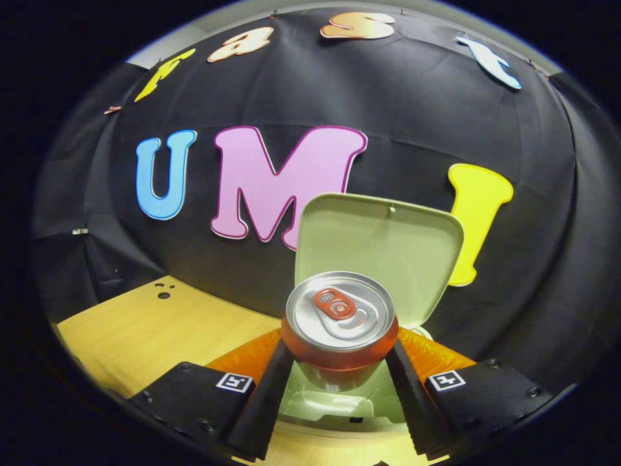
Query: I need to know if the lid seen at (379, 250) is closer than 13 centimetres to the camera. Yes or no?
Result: No
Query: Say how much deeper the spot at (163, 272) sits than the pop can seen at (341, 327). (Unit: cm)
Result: 72.2 centimetres
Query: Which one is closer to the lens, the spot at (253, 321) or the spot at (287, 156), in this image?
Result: The spot at (287, 156)
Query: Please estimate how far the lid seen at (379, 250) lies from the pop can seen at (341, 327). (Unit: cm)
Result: 14.3 centimetres
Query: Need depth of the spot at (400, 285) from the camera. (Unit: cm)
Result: 22.0 centimetres
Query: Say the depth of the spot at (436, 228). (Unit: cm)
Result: 18.8 centimetres
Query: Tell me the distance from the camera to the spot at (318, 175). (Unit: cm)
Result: 39.2 centimetres
